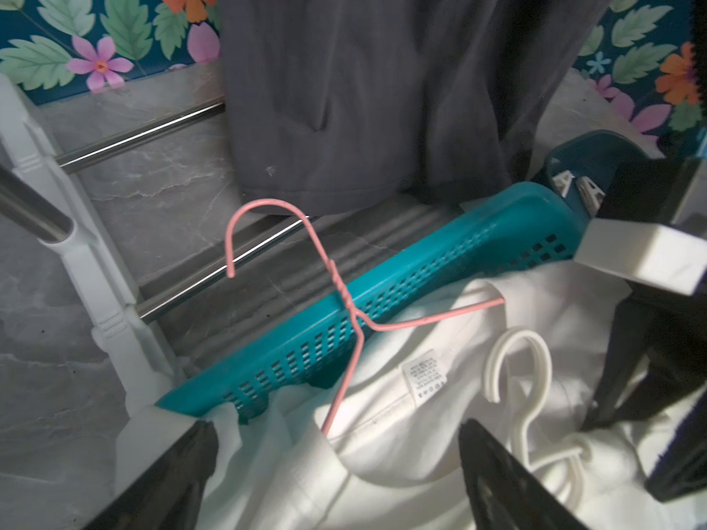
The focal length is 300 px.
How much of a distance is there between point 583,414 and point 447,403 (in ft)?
0.252

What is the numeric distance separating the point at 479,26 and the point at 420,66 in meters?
0.053

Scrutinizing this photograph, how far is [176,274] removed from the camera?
0.894 ft

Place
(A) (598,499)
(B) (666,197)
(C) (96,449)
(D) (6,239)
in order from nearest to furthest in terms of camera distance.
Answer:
(B) (666,197), (A) (598,499), (C) (96,449), (D) (6,239)

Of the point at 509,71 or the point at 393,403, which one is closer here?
the point at 393,403

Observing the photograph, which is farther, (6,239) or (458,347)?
(6,239)

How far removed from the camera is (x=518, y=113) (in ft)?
1.074

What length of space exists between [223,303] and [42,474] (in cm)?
16.4

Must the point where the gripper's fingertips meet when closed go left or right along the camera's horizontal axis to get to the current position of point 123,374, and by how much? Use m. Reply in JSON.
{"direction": "left", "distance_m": 0.160}

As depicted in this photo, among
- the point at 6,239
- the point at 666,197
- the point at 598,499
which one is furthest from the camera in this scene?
the point at 6,239

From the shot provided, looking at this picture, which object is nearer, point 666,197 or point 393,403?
point 666,197

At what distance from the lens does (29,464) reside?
20.2 cm

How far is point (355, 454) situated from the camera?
16.7 cm

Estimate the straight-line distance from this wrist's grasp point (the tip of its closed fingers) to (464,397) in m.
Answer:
0.122

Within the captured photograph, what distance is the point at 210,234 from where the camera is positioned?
0.293 metres

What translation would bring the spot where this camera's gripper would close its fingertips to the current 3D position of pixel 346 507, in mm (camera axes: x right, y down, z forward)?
(0, 59, 48)

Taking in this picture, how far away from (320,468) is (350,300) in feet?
0.269

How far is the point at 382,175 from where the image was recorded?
1.020 feet

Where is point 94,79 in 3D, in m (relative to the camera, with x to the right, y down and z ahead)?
(-0.305, -0.204, 0.336)

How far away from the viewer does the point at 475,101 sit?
12.20 inches

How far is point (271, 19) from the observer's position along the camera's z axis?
22.3 cm

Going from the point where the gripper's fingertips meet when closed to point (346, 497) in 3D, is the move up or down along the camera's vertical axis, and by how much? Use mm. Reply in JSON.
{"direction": "down", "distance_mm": 56}

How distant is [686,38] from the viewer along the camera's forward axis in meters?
0.495

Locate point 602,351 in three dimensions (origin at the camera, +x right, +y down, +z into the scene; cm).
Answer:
(15.5, 5.1, 19.0)

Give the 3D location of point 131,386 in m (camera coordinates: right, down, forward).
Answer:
(-0.156, 0.080, 0.201)

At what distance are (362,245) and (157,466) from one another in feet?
0.876

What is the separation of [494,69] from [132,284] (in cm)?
39.0
